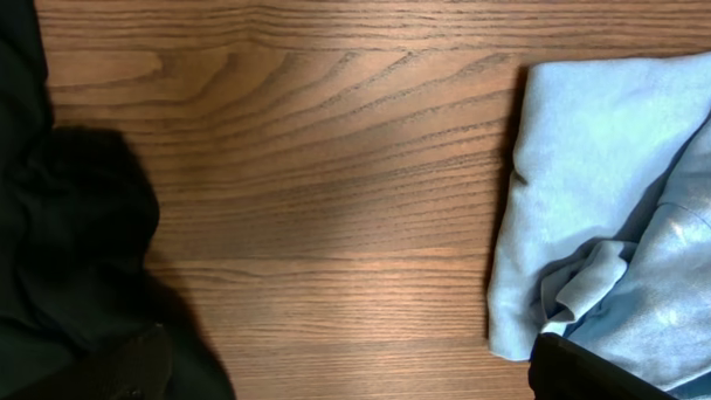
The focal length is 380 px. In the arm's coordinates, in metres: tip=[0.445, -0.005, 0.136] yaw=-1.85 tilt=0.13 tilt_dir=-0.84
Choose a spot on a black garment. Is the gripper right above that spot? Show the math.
Black garment: at (47, 234)
Where the gripper would land: (334, 186)
Offset right in the image ≈ -0.152 m
Offset up in the image ≈ -0.017 m
Image right, in the arm's axes = (cos(yaw), sin(yaw)) = (cos(-1.85), sin(-1.85)) = (-0.276, -0.961)
Image up, in the arm's axes = (-sin(yaw), cos(yaw)) = (0.961, -0.276)
Move = offset right × image right + offset up × image up = -0.152 × (-0.276, -0.961) + (-0.017) × (0.961, -0.276) = (0.026, 0.151) m
New position = tip + move = (0.445, -0.005) + (0.026, 0.151) = (0.471, 0.146) m
Distance to move = √(0.026² + 0.151²) = 0.153 m
Lined up (within 0.02 m)? 0.153 ≥ 0.02, so no
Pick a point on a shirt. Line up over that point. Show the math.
Shirt: at (609, 200)
Where the gripper would land: (334, 186)
Offset right in the image ≈ 0.161 m
Offset up in the image ≈ -0.002 m
Image right, in the arm's axes = (cos(yaw), sin(yaw)) = (cos(-1.85), sin(-1.85)) = (-0.276, -0.961)
Image up, in the arm's axes = (-sin(yaw), cos(yaw)) = (0.961, -0.276)
Move = offset right × image right + offset up × image up = 0.161 × (-0.276, -0.961) + (-0.002) × (0.961, -0.276) = (-0.046, -0.154) m
New position = tip + move = (0.445, -0.005) + (-0.046, -0.154) = (0.399, -0.159) m
Distance to move = √((-0.046)² + (-0.154)²) = 0.161 m
Lined up already (within 0.02 m)? 0.161 ≥ 0.02, so no
